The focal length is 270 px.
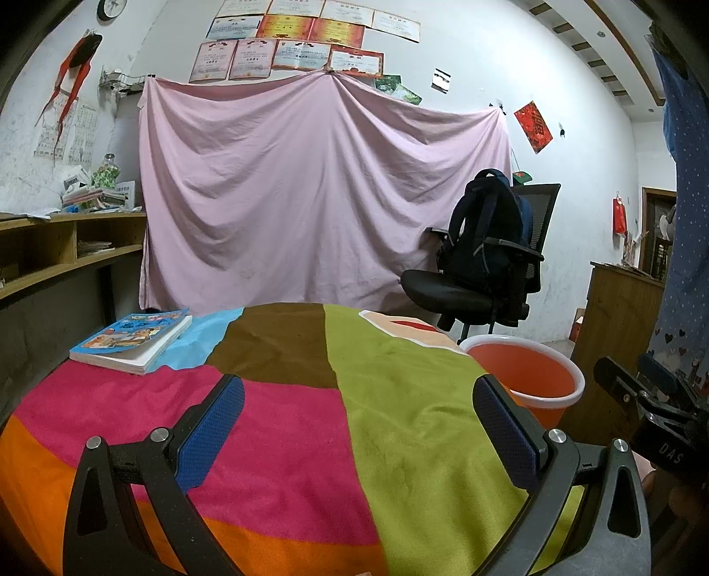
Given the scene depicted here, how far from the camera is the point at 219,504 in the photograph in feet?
0.36

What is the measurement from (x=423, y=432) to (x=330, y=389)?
100mm

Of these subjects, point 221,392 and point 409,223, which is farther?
point 409,223

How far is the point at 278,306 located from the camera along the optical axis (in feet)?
1.62

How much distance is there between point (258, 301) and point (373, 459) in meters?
1.06

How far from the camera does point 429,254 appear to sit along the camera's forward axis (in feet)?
4.13

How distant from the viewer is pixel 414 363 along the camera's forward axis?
324 mm

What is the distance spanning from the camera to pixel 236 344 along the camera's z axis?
0.32 m

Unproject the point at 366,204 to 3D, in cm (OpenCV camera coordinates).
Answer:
(4.7, -42.1, 115.3)

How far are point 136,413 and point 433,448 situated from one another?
0.844 ft

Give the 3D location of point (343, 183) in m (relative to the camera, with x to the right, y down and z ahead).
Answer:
(-0.056, -0.503, 1.110)

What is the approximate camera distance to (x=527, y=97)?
3.966 feet

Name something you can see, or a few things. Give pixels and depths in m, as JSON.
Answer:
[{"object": "pink sheet", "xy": [319, 191], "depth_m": 1.093}, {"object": "book", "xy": [133, 339], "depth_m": 0.266}, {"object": "multicoloured cloth", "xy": [284, 399], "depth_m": 0.231}]

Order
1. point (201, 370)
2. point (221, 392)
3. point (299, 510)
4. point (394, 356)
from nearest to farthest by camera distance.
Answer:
point (221, 392), point (299, 510), point (201, 370), point (394, 356)

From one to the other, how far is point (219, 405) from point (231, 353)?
8.92 inches

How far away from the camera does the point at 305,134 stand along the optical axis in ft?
3.30

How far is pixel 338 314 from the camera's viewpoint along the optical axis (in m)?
0.46

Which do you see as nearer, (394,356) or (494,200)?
(394,356)
